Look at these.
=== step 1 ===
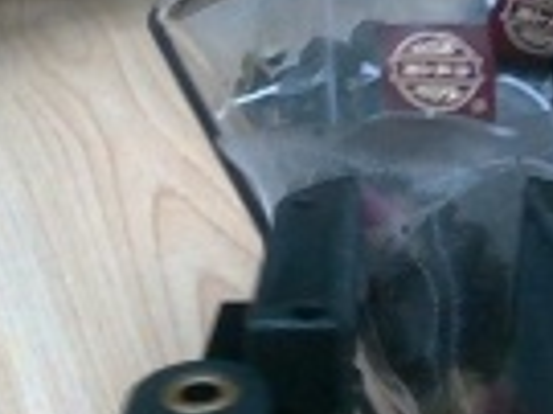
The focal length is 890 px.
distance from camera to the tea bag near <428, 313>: 11.5 cm
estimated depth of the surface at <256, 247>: 21.5 cm
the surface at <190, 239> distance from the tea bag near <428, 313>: 10.9 cm
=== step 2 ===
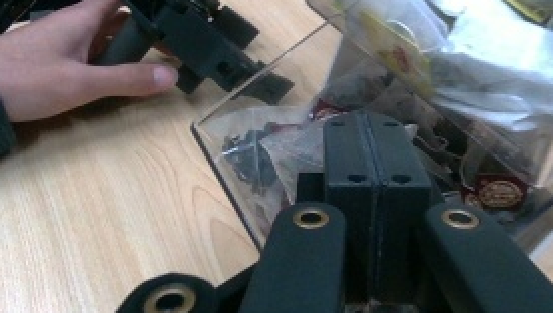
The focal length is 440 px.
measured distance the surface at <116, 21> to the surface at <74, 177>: 12.0 cm
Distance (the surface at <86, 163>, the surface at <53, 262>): 7.1 cm
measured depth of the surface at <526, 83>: 10.4 cm
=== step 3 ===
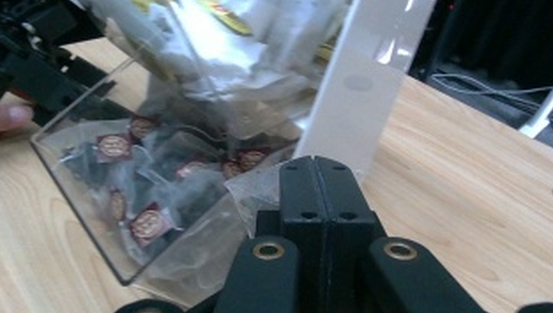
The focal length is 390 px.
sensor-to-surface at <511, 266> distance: 30.7 cm
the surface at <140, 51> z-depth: 18.6 cm
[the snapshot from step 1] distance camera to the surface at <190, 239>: 21.6 cm
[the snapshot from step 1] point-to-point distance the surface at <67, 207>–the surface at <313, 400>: 15.5 cm
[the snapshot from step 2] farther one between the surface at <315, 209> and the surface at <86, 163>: the surface at <86, 163>
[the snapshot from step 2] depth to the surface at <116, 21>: 32.7 cm
